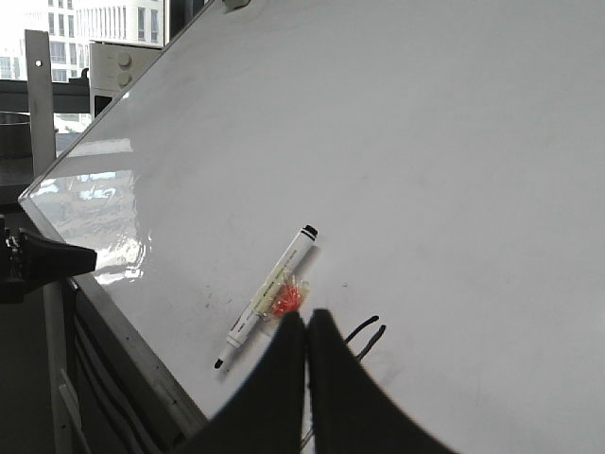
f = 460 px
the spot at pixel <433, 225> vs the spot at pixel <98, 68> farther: spot at pixel <98, 68>
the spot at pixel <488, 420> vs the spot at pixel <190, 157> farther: spot at pixel <190, 157>
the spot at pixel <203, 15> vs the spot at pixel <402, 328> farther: spot at pixel <203, 15>
